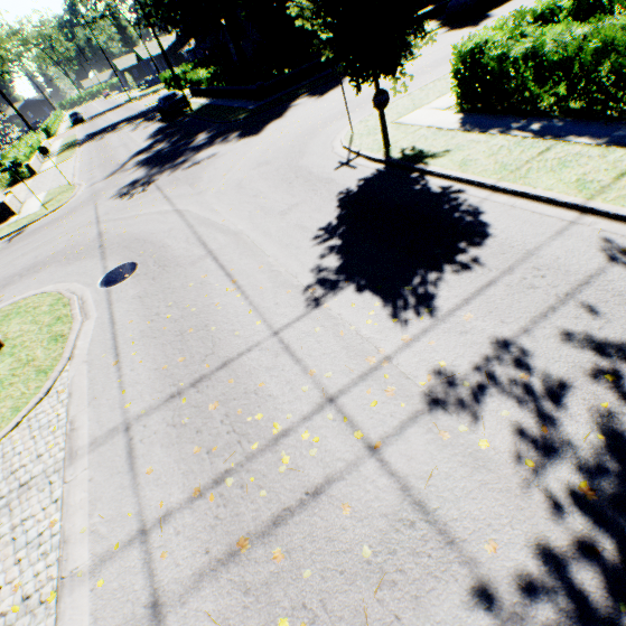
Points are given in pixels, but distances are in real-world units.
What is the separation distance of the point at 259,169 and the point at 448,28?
18.8 metres

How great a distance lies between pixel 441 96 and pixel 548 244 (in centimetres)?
933

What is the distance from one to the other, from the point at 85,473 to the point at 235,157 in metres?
13.2

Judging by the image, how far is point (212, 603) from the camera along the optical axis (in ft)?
11.7

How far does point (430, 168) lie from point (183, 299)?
261 inches

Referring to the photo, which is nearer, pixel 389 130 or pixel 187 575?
pixel 187 575

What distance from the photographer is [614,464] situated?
11.0ft

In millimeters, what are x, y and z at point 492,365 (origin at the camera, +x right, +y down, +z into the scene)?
(2247, 652, 4464)

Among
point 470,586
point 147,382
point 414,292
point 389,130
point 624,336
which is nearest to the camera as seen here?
point 470,586

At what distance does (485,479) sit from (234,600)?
272 cm

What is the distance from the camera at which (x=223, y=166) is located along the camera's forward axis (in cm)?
1463

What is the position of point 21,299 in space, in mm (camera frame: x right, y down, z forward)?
(-8460, -410, 10568)

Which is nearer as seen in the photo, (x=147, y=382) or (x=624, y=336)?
(x=624, y=336)

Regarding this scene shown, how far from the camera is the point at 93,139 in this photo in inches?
1419

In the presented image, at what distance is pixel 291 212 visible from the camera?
950cm

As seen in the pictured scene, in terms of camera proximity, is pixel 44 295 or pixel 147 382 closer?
pixel 147 382

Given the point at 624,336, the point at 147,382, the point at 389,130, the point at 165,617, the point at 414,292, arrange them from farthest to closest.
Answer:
1. the point at 389,130
2. the point at 147,382
3. the point at 414,292
4. the point at 624,336
5. the point at 165,617

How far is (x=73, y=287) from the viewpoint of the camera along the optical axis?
10.3 m

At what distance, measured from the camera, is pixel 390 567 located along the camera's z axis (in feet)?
10.9

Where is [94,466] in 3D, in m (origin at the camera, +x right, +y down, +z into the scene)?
(-3.14, 2.20, 5.26)

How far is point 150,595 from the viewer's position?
3.80m

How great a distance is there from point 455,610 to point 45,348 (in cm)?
887

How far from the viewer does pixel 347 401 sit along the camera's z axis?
474cm
